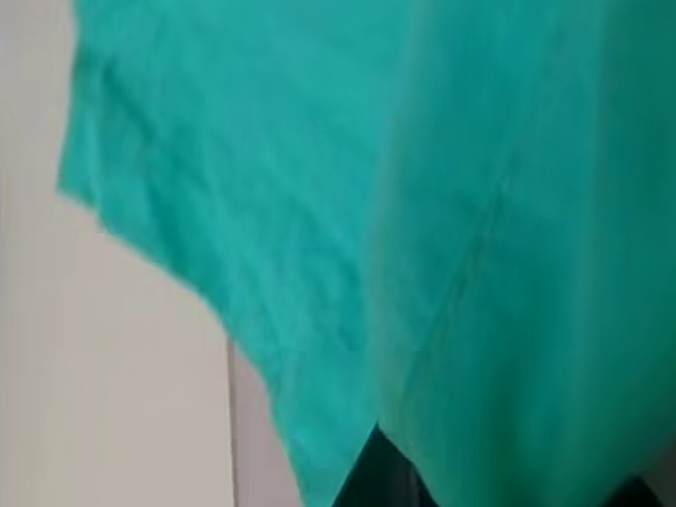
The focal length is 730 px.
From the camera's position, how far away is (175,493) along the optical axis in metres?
0.19

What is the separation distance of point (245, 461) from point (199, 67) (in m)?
0.10

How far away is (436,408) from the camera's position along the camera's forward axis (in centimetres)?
6.4

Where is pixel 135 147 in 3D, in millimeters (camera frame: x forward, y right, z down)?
(196, -53, -27)

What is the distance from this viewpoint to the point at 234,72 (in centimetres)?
17.4

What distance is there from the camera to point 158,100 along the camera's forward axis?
0.19m

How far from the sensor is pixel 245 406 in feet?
0.57

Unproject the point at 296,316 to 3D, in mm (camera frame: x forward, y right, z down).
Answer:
(147, -8, 13)

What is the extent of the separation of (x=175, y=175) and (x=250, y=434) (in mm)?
67

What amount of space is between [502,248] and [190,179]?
12.3cm

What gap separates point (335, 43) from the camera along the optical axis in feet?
0.49

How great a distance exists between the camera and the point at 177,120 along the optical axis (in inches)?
7.38

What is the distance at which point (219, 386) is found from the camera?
0.600 feet

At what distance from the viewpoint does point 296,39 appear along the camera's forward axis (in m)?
0.16

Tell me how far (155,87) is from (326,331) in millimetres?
91

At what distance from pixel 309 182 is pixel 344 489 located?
9.7 centimetres

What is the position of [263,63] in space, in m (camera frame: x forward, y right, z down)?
(0.167, -0.016, -0.042)

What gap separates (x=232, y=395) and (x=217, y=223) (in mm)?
42
